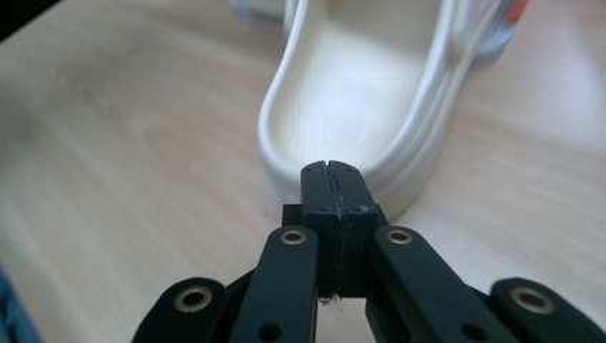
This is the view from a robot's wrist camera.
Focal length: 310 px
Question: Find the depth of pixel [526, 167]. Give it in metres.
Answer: Looks like 0.158 metres.

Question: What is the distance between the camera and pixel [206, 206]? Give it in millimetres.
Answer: The camera is 191 millimetres from pixel [206, 206].

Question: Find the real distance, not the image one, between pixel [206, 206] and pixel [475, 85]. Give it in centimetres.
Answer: Estimated: 18.2 centimetres.

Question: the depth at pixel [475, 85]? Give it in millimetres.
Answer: Around 191 millimetres.

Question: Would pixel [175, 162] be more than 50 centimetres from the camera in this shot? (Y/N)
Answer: N

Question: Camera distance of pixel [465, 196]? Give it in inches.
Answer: I'd say 6.2 inches.

